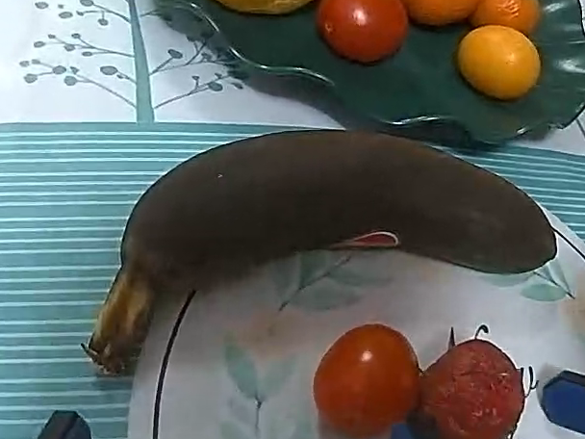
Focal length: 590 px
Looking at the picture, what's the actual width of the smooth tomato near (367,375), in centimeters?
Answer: Roughly 2.9 centimeters
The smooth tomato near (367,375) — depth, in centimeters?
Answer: Roughly 14.3 centimeters
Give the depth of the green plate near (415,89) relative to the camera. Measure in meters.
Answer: Roughly 0.222 meters
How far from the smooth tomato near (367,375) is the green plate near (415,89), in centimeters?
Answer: Roughly 13.3 centimeters
